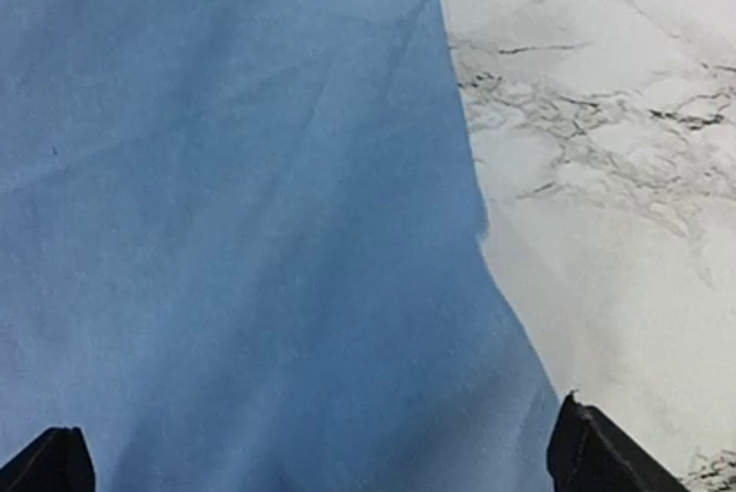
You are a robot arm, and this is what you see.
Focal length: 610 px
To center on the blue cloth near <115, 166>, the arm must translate left.
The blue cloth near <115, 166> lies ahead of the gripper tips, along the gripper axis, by 0.104 m.
